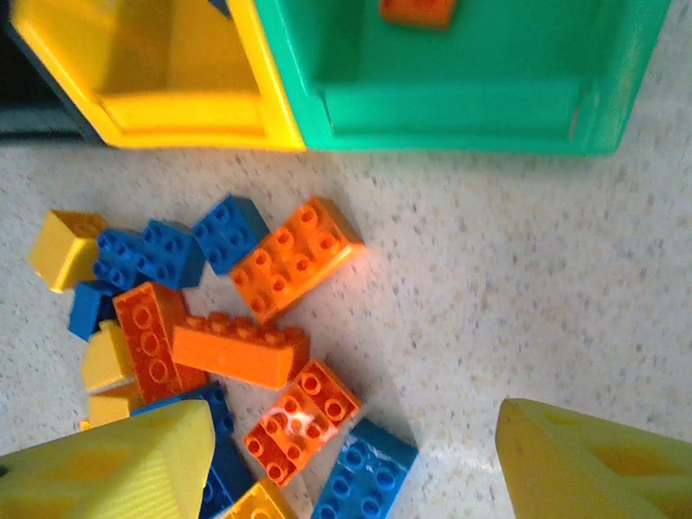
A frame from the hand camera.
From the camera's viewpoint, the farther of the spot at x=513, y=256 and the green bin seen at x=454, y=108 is the spot at x=513, y=256.
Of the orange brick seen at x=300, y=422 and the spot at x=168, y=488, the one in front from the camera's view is the spot at x=168, y=488.
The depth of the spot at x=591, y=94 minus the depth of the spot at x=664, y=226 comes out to -31 mm.
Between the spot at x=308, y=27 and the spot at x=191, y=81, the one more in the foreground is the spot at x=308, y=27.
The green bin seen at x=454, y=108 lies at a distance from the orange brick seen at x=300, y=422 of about 155 mm.
